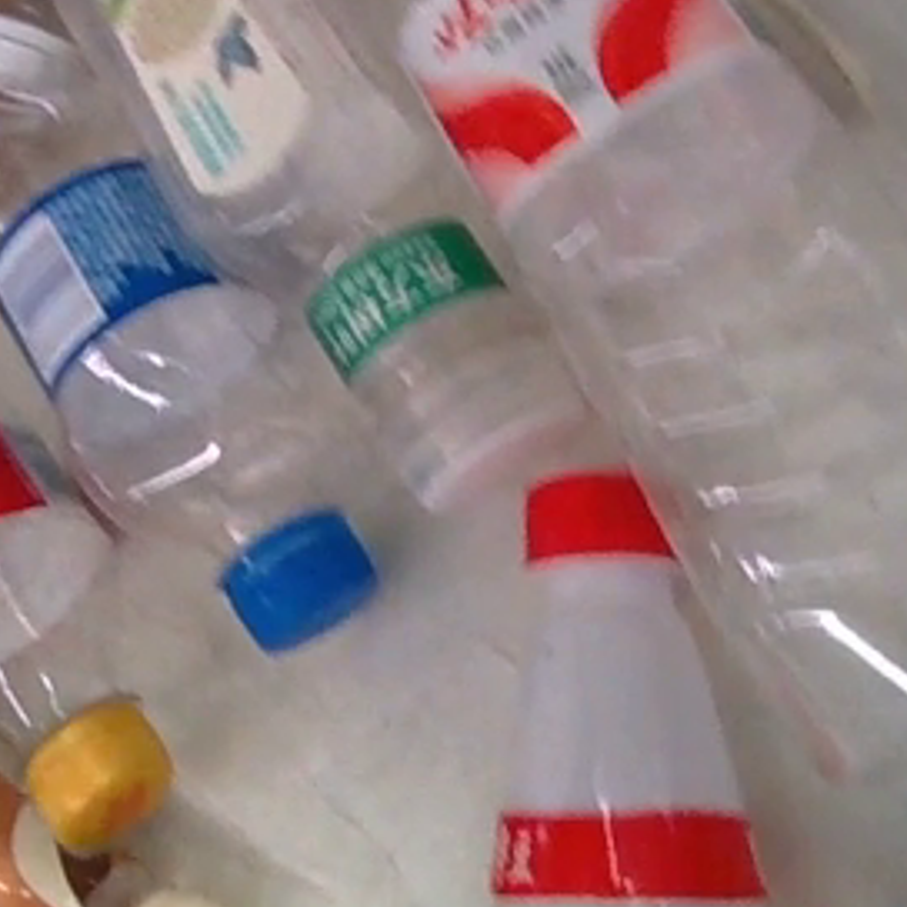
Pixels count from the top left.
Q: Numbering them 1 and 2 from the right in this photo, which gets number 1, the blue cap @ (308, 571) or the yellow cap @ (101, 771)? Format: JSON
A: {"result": "the blue cap"}
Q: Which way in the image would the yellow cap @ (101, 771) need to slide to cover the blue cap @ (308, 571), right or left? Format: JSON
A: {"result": "right"}
